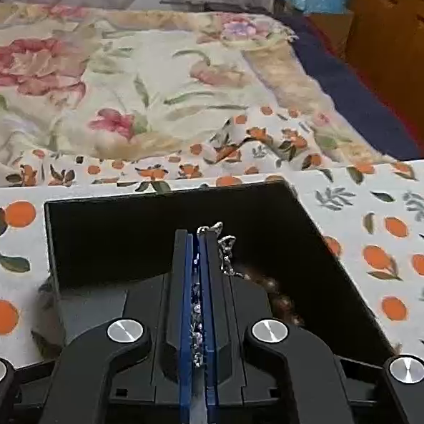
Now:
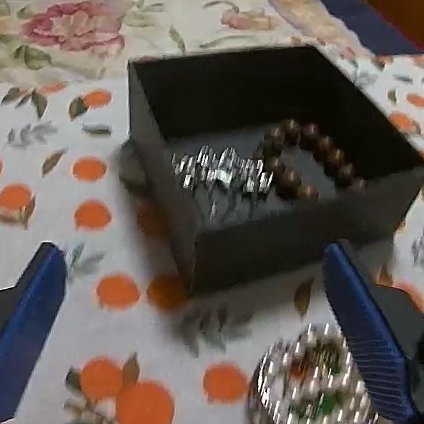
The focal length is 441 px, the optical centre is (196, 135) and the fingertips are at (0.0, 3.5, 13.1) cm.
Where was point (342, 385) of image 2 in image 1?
out of view
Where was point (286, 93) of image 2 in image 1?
[235, 232]
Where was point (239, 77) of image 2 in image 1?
[179, 219]
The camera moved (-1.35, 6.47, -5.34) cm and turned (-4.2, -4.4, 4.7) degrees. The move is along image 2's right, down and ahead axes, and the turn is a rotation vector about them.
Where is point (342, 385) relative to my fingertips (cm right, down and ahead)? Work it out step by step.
Match in image 1: out of view, so can't triangulate
Depth by eye ≈ 15.5 cm
Right of the camera ≈ 6.1 cm
Down from the camera ≈ 10.4 cm
Offset = (right, down, depth) - fingertips = (6.1, 10.4, 15.5) - (0.0, 3.5, 13.1) = (6.1, 6.9, 2.4) cm
Would the fingertips close on that exact spot? no
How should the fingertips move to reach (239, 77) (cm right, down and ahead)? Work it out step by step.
Match in image 1: (179, 219)
Lens distortion: small
With the camera's turn undone = (179, 219) rotated by (4.2, 4.4, -4.7) degrees = (218, 186)
Disparity in y = 186 - 77 = 109 px
Pixels from centre = 186 - 135 = 51 px
Depth = (focal length * move down - pixels from centre * move ahead) / disparity = (441 * 6.47 - 51 * (-5.34)) / 109 = (2853.27 - (-272.34)) / 109 = 3125.61 / 109 = 28.7 cm
Right of the camera = (x - centre x) * depth / focal length = (239 - 196) * 28.7 / 441 = 2.8 cm
Down from the camera = (y - centre y) * depth / focal length = (77 - 135) * 28.7 / 441 = -3.8 cm
Offset = (right, down, depth) - fingertips = (2.8, -3.8, 28.7) - (0.0, 3.5, 13.1) = (2.8, -7.3, 15.6) cm
Would the fingertips close on that exact spot? no
